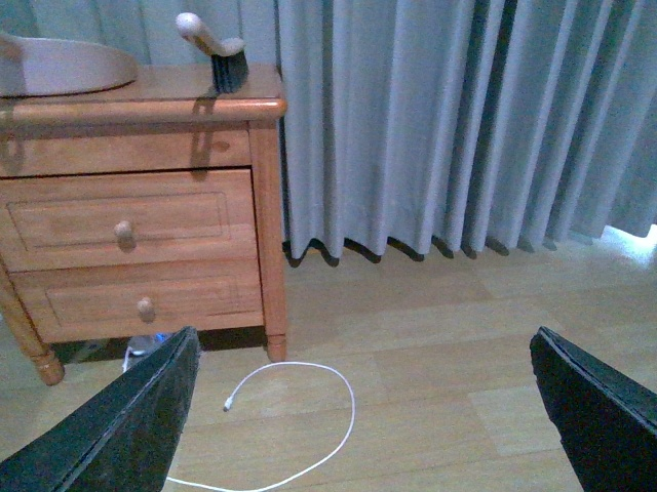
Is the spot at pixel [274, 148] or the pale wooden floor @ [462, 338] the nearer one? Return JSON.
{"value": "spot at pixel [274, 148]"}

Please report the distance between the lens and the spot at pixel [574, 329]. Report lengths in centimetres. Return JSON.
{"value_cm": 94.7}

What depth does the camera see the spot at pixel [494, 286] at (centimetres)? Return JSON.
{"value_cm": 107.2}

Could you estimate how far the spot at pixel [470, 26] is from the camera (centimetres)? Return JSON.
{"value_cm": 83.3}

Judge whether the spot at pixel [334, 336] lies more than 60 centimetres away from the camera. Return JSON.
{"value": true}

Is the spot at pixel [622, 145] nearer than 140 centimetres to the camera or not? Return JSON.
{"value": true}

